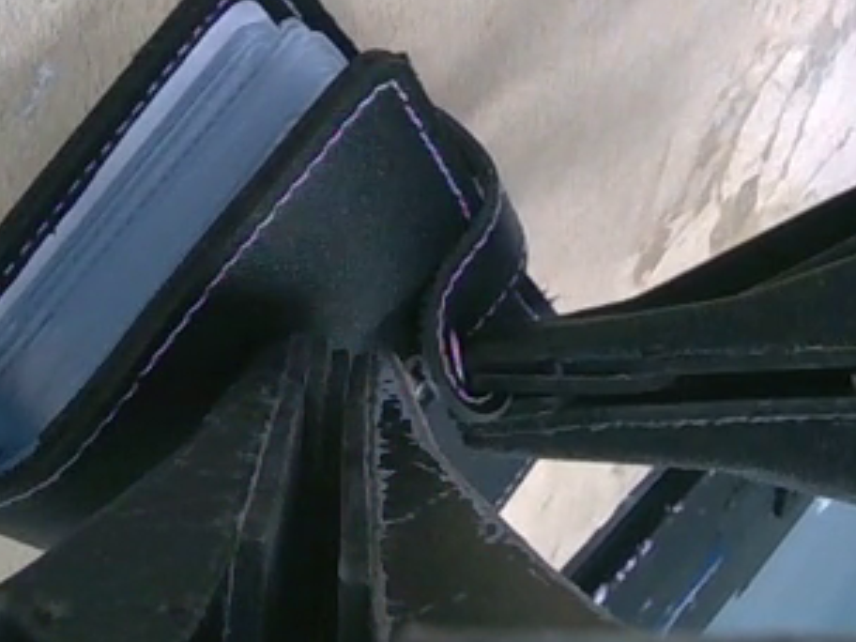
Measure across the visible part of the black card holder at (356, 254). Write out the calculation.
Actual size ~ 6.7 cm
Edges: (29, 541), (422, 88)
Size in pixels = sqrt((422 - 29)**2 + (541 - 88)**2) = 600 px
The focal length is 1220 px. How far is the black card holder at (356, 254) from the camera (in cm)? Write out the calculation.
Depth = focal length * actual size / size in pixels = 1220 * 6.7 / 600 = 13.6 cm
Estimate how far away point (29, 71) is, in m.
0.136
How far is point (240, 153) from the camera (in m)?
0.154
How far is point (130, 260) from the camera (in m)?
0.149
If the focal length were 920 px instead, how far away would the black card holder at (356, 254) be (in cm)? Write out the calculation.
Depth = focal length * actual size / size in pixels = 920 * 6.7 / 600 = 10.3 cm
